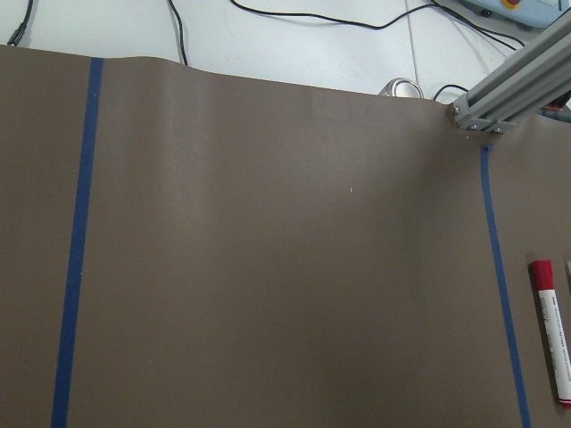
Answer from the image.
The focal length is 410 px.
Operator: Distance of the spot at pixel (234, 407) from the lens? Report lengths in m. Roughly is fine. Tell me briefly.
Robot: 0.32 m or so.
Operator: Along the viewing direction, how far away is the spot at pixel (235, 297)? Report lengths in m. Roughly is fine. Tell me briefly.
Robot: Maybe 0.35 m.
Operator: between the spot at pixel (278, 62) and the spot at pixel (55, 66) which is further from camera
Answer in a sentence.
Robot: It's the spot at pixel (278, 62).
